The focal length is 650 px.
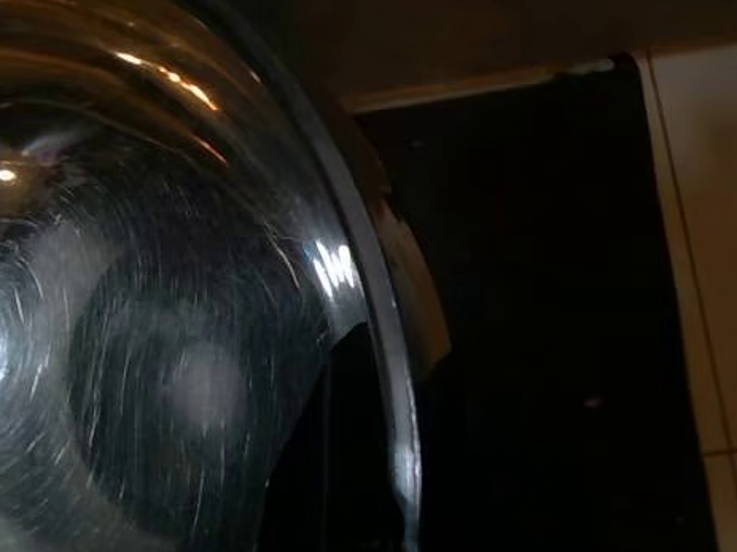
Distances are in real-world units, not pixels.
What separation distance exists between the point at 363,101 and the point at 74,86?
56.0 cm

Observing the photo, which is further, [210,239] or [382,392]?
[210,239]

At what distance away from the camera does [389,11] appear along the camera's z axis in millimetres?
486

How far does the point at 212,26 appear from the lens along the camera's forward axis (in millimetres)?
96

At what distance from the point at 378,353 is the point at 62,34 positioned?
0.300 feet

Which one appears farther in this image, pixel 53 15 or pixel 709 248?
pixel 709 248

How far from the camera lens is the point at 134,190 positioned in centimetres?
13.1

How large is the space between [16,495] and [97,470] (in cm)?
2.3

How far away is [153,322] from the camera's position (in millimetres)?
130

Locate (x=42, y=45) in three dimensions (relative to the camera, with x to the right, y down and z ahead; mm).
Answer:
(-64, -45, 123)

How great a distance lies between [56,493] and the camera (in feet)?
0.46

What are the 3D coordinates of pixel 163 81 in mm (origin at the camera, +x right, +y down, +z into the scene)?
(-39, -36, 119)

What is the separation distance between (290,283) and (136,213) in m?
0.04

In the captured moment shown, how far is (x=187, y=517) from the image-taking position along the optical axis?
129mm

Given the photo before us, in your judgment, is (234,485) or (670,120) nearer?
(234,485)

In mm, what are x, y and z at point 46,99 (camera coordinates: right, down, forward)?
(-67, -37, 131)

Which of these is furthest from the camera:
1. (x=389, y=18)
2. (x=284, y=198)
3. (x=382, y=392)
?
(x=389, y=18)

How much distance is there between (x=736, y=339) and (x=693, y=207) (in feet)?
0.44

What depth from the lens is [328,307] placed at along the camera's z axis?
0.379 feet

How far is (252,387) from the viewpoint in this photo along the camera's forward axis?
4.90 inches

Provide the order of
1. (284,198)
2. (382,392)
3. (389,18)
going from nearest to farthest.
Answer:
(382,392), (284,198), (389,18)

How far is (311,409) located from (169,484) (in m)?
0.07

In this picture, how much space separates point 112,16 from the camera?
11.2 centimetres
